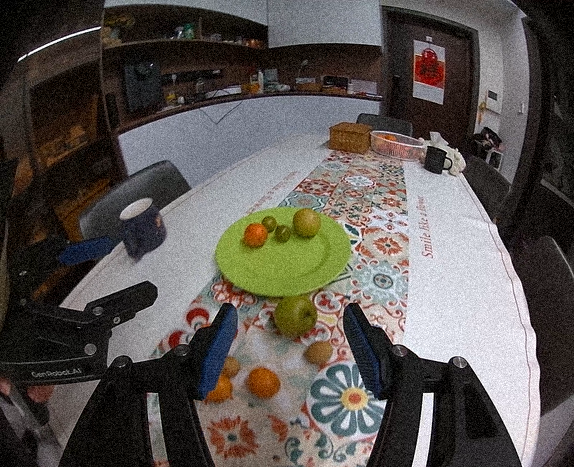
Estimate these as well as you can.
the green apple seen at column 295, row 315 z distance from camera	22.8 centimeters
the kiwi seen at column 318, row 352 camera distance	21.4 centimeters
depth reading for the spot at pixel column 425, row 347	22.2 centimeters
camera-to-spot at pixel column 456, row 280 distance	30.2 centimeters
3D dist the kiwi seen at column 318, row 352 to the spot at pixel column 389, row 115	227.5 centimeters
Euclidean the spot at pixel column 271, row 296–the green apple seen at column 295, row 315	5.9 centimeters
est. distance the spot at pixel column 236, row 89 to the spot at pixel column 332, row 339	154.1 centimeters
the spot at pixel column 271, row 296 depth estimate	27.8 centimeters
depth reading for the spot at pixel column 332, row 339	24.7 centimeters
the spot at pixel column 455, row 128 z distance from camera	152.9 centimeters
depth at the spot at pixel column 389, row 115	174.0 centimeters
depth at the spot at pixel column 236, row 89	117.0 centimeters
